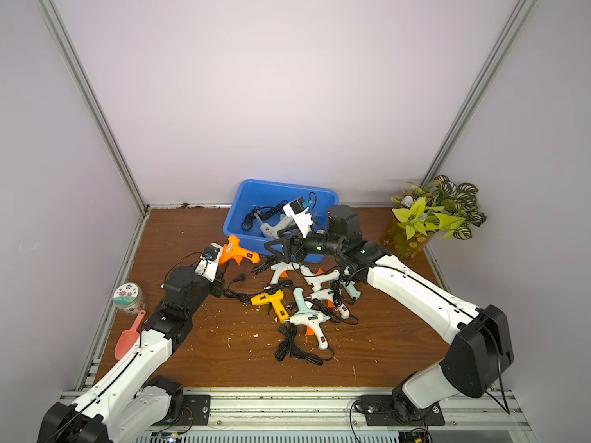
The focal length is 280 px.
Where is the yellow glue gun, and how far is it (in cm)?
(275, 297), 94.2 cm
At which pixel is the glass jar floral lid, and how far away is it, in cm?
(128, 297), 88.1 cm
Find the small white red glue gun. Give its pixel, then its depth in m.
(327, 295), 0.941 m
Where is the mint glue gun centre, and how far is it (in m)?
(302, 307), 0.913 m
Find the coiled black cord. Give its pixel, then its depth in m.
(289, 330), 0.870 m
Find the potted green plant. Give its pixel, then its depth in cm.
(426, 211), 95.5 cm
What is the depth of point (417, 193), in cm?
98.7
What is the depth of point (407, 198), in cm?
91.5
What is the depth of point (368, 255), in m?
0.587
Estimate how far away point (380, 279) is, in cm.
55.0
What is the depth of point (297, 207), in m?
0.667
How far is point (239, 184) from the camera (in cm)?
116.4
